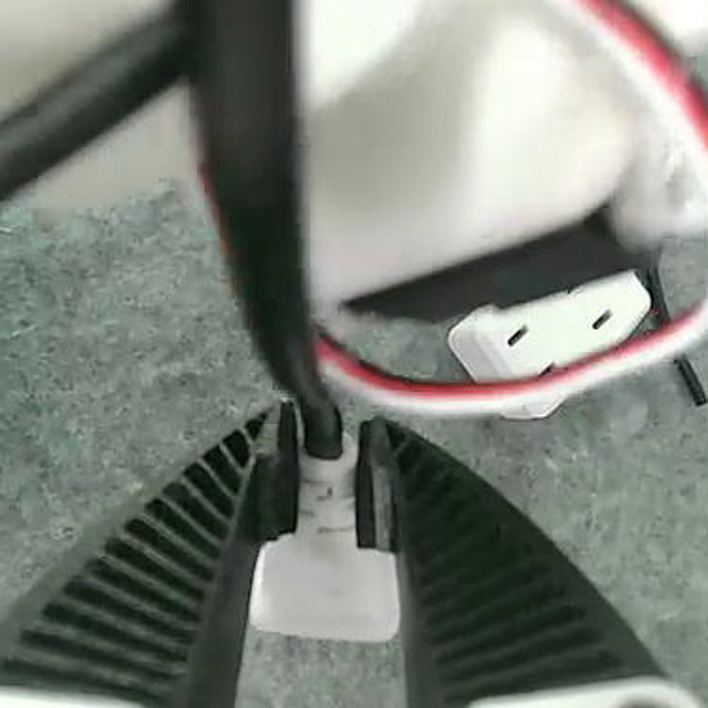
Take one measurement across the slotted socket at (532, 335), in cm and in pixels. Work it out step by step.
True size ≈ 5.2 cm
Edge pixels: (457, 355), (648, 307)
Size in the image = sqrt((648 - 457)^2 + (355 - 307)^2) = 197 px
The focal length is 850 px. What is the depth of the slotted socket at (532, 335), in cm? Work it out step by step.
Distance from the camera = focal length * true size / size in the image = 850 * 5.2 / 197 = 22.4 cm
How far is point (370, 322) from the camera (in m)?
0.233
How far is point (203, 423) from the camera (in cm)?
21.9
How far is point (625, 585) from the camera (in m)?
0.230
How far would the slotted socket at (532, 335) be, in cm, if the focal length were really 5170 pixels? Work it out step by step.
Distance from the camera = focal length * true size / size in the image = 5170 * 5.2 / 197 = 136.5 cm
